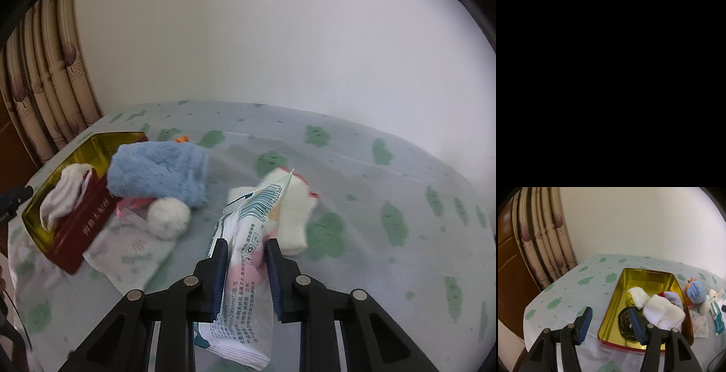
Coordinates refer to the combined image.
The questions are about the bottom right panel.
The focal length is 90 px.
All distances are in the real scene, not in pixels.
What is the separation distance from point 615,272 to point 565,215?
2.192 ft

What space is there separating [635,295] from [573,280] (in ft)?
0.924

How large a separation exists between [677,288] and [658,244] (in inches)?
11.86

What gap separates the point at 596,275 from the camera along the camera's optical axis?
373 mm

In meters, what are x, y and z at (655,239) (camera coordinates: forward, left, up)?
(0.378, -0.237, 0.243)

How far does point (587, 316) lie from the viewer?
0.092 m

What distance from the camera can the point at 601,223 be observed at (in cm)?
45.2

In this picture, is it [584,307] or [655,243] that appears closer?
[584,307]

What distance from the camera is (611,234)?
0.478 m

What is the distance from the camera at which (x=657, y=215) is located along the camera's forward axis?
11.48 inches

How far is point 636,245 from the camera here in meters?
0.454

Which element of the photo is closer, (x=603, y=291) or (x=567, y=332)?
(x=567, y=332)

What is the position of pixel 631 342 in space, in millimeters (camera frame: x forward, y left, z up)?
(150, -42, -119)

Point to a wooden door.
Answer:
(506, 258)

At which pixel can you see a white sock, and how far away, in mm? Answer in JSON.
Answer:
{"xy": [662, 312], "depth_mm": 128}

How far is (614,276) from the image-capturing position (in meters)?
0.350

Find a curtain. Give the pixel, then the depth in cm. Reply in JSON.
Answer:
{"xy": [545, 244], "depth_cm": 48.0}

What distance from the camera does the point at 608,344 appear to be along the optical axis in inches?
4.53

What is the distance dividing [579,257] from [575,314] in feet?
2.060

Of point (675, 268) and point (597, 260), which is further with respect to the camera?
point (597, 260)
